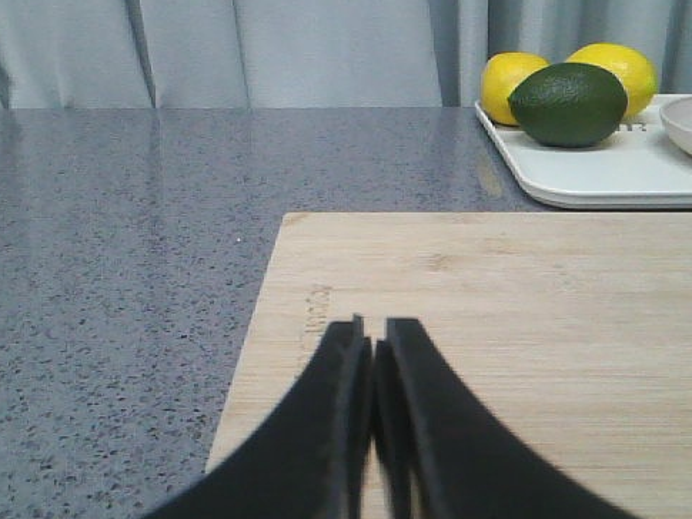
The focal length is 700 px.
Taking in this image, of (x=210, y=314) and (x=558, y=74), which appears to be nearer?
(x=210, y=314)

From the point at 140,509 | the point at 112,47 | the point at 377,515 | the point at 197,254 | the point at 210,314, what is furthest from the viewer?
the point at 112,47

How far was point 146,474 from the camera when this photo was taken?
9.19 inches

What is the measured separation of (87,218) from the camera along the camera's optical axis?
1.413 feet

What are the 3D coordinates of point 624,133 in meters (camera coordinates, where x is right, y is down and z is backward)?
(0.233, -0.106, -0.574)

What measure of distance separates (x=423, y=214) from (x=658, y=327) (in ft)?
0.471

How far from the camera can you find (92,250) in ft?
1.279

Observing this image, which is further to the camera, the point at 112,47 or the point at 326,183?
the point at 112,47

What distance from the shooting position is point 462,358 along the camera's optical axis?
0.258 metres

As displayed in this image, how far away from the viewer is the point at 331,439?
82 mm

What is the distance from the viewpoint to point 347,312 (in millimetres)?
288

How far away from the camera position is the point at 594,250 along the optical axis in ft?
1.115

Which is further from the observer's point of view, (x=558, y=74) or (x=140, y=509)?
(x=558, y=74)

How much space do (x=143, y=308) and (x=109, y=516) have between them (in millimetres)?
126

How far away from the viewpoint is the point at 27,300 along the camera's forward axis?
340mm

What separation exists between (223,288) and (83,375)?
0.081m

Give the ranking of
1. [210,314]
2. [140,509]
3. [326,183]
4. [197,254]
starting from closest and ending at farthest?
[140,509] → [210,314] → [197,254] → [326,183]

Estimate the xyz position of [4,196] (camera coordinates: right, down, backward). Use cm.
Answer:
(-22.3, -4.2, -47.0)

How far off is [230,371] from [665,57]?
2.005ft

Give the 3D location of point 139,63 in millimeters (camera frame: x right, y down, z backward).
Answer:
(-197, -187, -665)

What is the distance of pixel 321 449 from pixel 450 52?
0.648m

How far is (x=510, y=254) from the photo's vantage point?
336 mm

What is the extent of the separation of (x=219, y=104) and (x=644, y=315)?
1.641 ft
